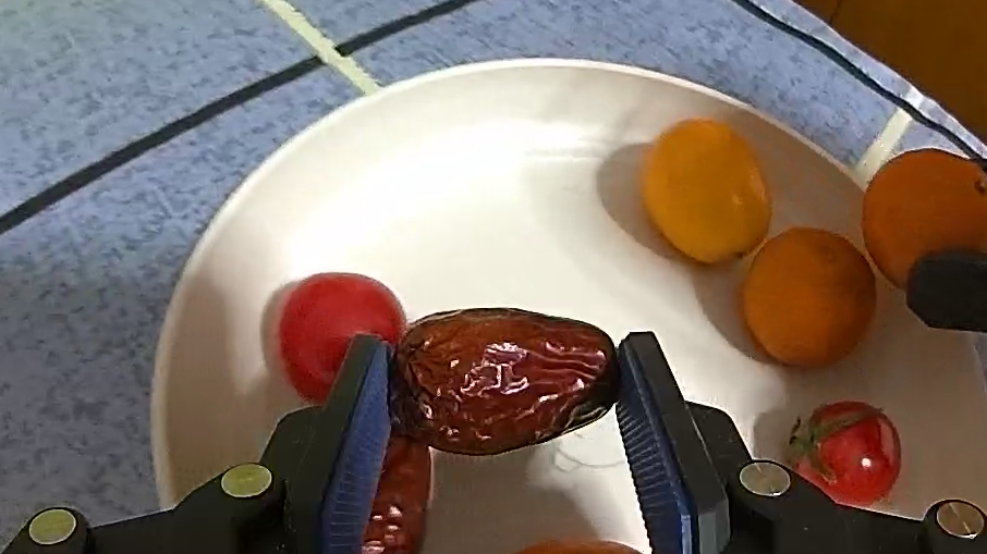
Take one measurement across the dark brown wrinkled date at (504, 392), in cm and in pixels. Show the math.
Real size ~ 2.5 cm
Edges: (504, 308), (504, 452)
Apparent size = 452 - 308 = 144 px
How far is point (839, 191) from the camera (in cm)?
17.7
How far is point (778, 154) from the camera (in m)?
0.186
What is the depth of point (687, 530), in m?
0.070
